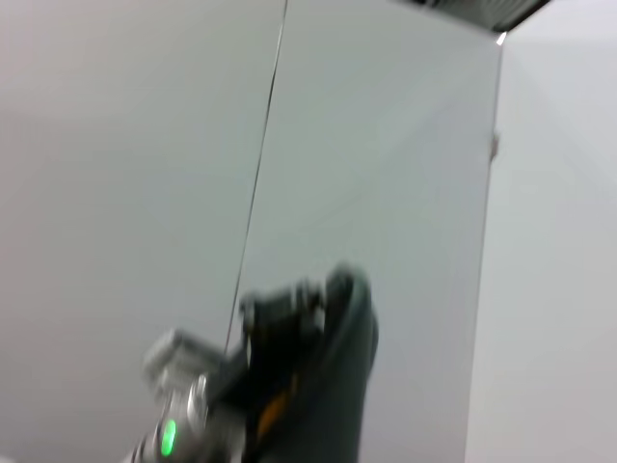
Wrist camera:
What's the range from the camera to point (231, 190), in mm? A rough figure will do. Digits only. 814
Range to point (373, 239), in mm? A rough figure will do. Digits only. 887
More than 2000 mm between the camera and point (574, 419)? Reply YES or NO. NO
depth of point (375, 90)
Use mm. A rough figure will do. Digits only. 941
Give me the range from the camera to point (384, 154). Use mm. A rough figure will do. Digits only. 925
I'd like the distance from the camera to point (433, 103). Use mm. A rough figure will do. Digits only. 985
